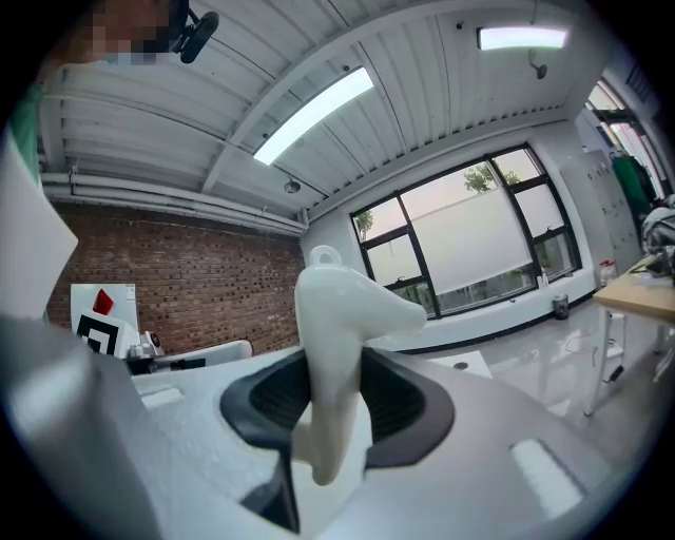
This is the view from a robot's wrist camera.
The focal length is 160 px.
dist the surface at column 206, row 248 to the surface at column 229, row 325 (metres): 1.01
nearest pick (the surface at column 296, row 207, the surface at column 229, row 325): surface at column 229, row 325
the surface at column 288, row 215 z distance from camera (metres): 2.87
the surface at column 483, row 316 depth from viewpoint (metres): 1.64
the surface at column 206, row 248 vs the surface at column 415, row 266 nearer: surface at column 206, row 248
